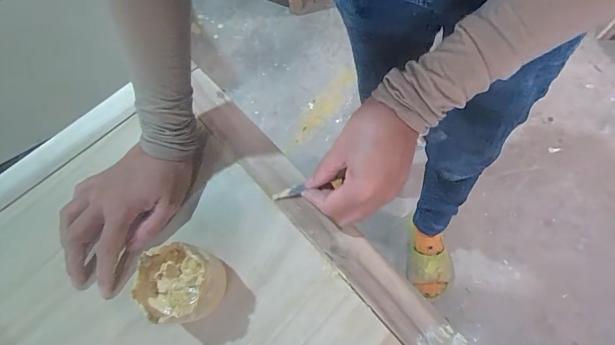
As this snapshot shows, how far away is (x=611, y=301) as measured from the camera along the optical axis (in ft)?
3.11

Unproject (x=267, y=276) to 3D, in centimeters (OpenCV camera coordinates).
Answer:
(-3.7, 9.5, 31.6)

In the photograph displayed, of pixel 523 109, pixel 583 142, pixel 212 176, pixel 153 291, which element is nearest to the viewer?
pixel 153 291

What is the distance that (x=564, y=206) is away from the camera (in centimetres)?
106.6

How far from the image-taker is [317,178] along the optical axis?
32.3 centimetres

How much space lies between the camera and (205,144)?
0.37 metres

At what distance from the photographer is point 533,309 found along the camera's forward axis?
95.0cm

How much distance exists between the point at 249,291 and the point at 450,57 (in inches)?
10.03

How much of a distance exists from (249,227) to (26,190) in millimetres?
239

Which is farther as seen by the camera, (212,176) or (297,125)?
(297,125)

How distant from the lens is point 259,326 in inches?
11.81

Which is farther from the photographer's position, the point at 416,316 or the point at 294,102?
the point at 294,102

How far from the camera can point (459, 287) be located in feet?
3.24

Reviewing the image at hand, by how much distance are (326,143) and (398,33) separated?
24.74 inches

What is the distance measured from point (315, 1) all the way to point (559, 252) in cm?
126.0

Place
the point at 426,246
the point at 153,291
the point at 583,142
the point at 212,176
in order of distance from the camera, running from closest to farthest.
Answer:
the point at 153,291 → the point at 212,176 → the point at 426,246 → the point at 583,142

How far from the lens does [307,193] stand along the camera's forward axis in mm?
329

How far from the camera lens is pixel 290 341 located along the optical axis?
0.29 meters

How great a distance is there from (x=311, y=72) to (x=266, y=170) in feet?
3.37

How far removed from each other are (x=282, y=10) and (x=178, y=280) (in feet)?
4.45

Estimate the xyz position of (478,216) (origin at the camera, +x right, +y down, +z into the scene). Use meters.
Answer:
(0.520, 0.133, 1.050)

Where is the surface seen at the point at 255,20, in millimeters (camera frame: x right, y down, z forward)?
(-215, -628, 1425)

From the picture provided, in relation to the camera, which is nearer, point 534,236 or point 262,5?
point 534,236
